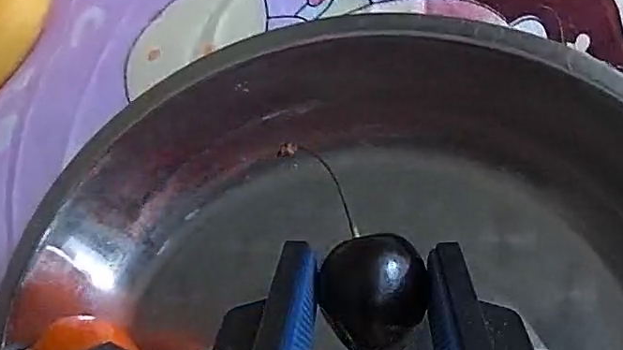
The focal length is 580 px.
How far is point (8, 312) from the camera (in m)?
0.15
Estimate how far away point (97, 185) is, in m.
0.17
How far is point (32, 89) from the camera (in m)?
0.23
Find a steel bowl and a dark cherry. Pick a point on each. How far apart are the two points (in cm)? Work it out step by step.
Steel bowl: at (590, 209), depth ≈ 14.5 cm
Dark cherry: at (372, 281), depth ≈ 11.3 cm
Offset in the image plane ≈ 6.0 cm
Depth offset = 14.5 - 11.3 = 3.2 cm
Distance = sqrt(offset in the image plane^2 + depth offset^2) = sqrt(6.0^2 + 3.2^2) = 6.8 cm
